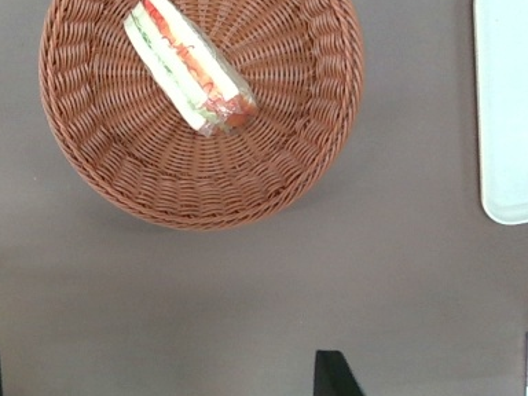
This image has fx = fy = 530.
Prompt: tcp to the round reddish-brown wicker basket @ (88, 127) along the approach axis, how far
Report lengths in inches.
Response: 14.8 inches

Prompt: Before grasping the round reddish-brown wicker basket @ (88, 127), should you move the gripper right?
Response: no

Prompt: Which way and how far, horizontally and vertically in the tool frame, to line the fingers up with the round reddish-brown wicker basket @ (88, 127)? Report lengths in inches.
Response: 3.8 inches to the left / 2.0 inches up

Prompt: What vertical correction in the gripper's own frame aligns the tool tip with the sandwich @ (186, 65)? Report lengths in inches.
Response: 4.1 inches up

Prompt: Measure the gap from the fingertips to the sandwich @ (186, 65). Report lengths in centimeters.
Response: 31.1 centimeters

